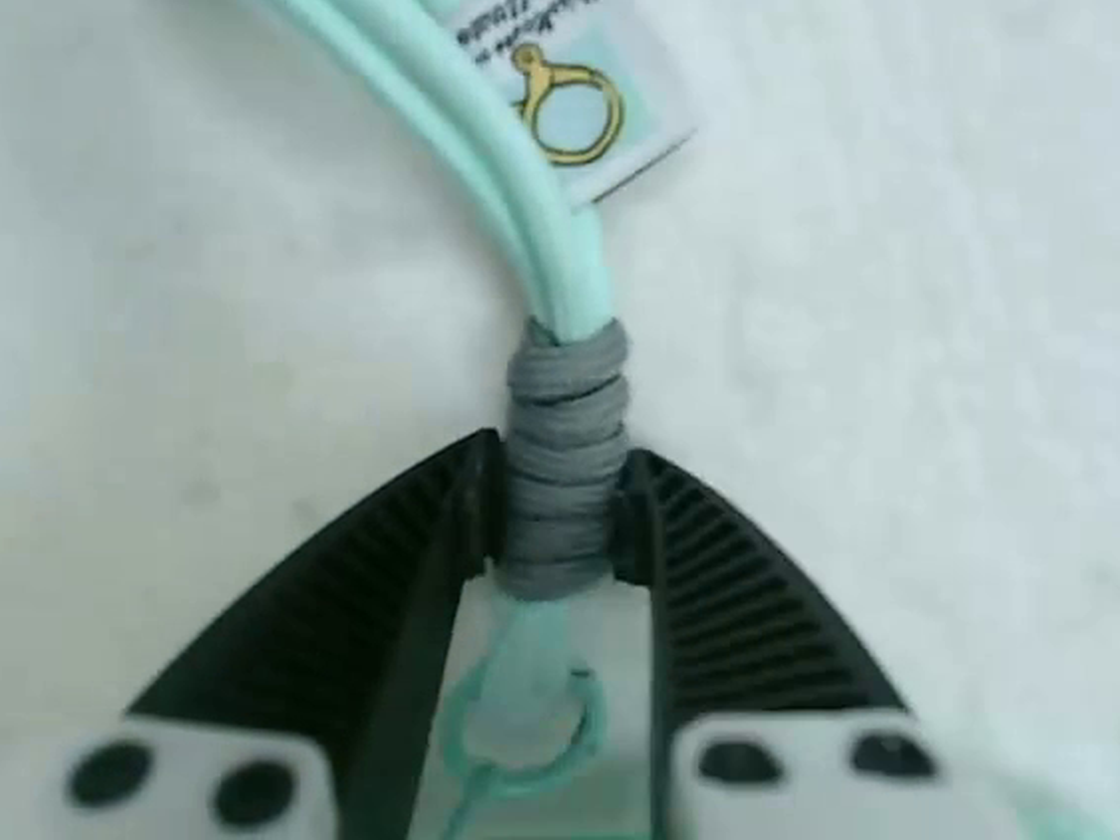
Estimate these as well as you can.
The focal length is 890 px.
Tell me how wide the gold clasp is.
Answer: About 0.013 m across.
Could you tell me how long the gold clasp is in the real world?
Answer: It comes to about 0.018 m.
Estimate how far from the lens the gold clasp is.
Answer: Estimated at 0.128 m.
